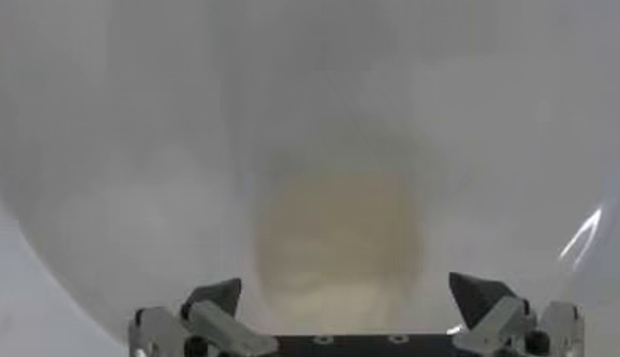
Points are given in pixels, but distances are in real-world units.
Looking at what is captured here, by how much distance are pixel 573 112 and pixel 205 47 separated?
192mm

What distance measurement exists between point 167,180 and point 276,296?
0.074 meters

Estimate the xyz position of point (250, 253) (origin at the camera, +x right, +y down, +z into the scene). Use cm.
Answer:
(-2.7, 3.5, 24.4)

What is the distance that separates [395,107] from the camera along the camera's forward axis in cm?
25.6

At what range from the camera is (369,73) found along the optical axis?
9.86 inches

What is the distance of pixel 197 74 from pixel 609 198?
0.778 feet

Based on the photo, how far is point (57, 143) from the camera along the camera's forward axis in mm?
209

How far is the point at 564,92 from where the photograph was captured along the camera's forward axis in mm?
267

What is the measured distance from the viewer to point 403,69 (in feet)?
0.834

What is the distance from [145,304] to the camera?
0.228m

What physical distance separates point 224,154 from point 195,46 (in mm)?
49

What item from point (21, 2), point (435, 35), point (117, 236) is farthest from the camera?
point (435, 35)

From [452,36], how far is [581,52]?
71mm

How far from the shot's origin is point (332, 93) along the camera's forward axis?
0.247 meters

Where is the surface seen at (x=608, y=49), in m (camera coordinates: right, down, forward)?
(0.157, -0.068, 0.265)

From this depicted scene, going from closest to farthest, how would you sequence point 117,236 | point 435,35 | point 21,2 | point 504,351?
point 504,351
point 21,2
point 117,236
point 435,35

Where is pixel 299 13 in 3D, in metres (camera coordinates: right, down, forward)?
(-0.005, -0.076, 0.238)

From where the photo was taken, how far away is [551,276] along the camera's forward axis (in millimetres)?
282

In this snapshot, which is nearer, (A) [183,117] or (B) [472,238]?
(A) [183,117]

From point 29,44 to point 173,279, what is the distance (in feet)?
0.368

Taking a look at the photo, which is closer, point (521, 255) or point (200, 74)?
point (200, 74)

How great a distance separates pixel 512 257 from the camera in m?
0.275

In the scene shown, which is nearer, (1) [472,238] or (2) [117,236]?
(2) [117,236]
